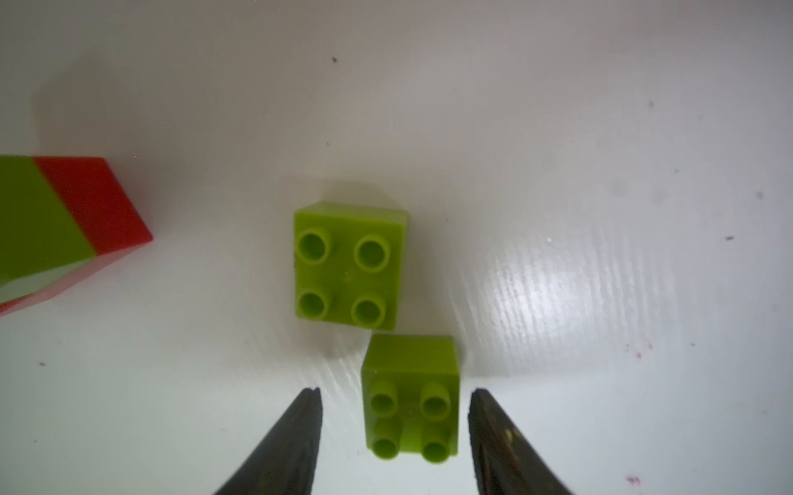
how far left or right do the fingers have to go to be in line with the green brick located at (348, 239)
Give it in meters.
Left: 0.013 m.
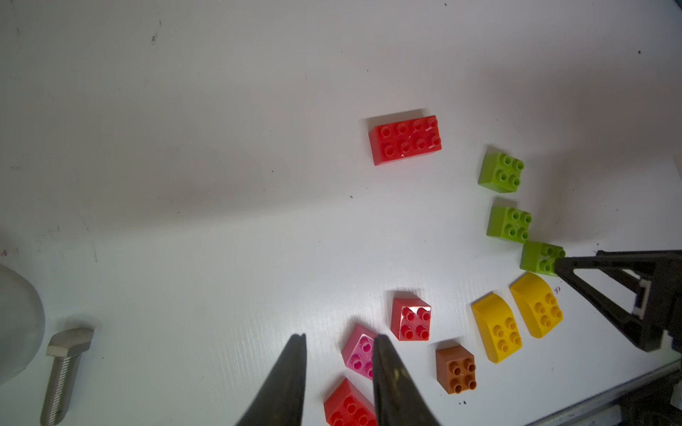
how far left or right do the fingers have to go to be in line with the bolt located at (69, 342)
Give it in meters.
Left: 0.200 m.
